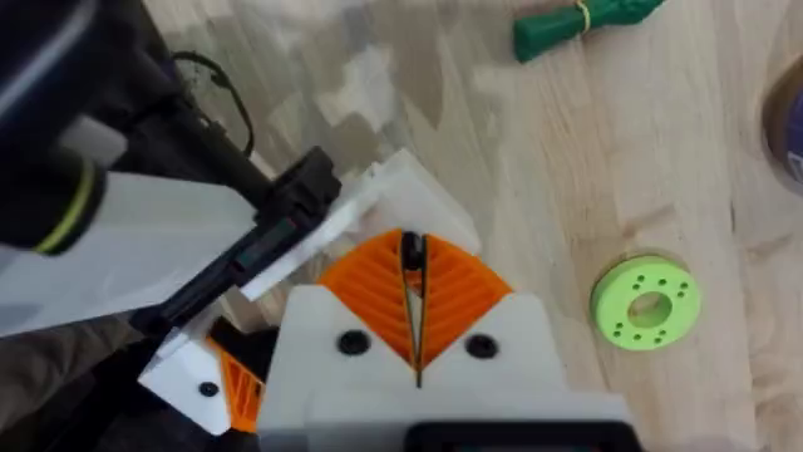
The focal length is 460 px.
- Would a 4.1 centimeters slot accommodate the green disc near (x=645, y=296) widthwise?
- no
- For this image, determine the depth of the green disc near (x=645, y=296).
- 16.2 inches
